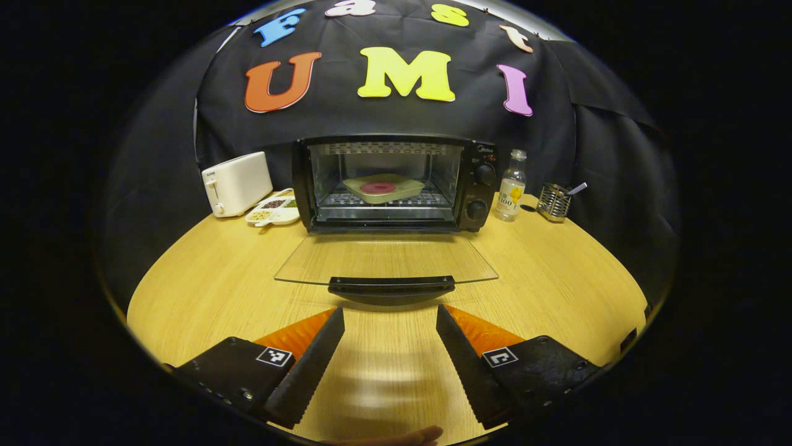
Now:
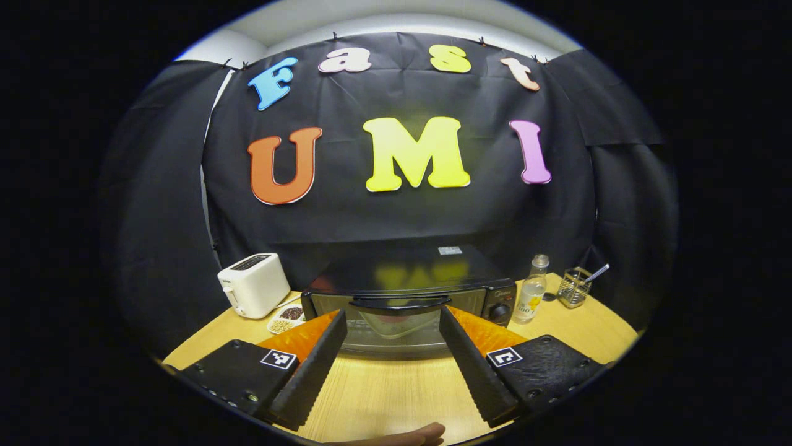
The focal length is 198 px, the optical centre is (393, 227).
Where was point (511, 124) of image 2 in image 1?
[498, 66]
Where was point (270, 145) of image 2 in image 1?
[269, 67]
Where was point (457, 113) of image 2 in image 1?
[449, 51]
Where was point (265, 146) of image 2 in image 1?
[263, 69]
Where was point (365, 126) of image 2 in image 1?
[362, 51]
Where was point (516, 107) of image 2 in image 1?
[506, 57]
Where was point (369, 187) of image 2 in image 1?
[360, 93]
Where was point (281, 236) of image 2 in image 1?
[267, 139]
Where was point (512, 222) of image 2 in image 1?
[491, 141]
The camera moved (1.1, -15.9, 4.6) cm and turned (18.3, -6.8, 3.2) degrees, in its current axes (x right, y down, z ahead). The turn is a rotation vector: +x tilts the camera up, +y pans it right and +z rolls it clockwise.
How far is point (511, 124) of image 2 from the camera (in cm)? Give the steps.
Same point in image 1: (498, 66)
Lens distortion: too large to triangulate
Estimated depth ≈ 52.9 cm
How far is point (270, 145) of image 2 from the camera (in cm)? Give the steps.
Same point in image 1: (269, 67)
Lens distortion: too large to triangulate
Estimated depth ≈ 55.1 cm
